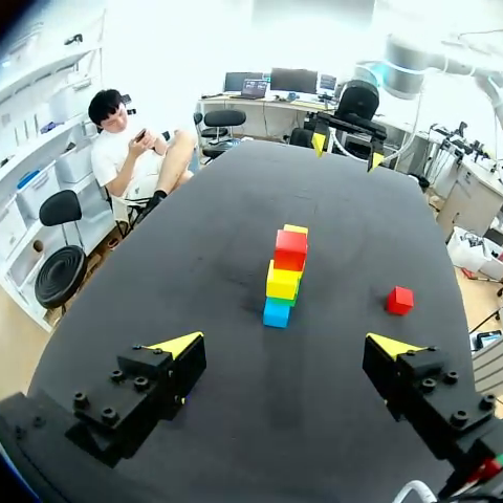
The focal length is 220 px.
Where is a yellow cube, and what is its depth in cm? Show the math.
Pixel: (281, 282)
Endpoints: (268, 277), (297, 283)
Size in the image = √((297 − 268)² + (283 − 277)²) = 30 px
Physical size ≈ 3.1 cm
Distance from the camera = focal length × physical size / size in the image = 220 × 3.1 / 30 = 22.7 cm
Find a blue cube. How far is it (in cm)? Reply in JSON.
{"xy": [277, 313], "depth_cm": 26.0}
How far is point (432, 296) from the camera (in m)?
0.33
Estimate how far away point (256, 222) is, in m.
0.42
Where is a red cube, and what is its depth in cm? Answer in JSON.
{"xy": [400, 299], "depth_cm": 29.0}
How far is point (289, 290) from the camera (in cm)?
22.7
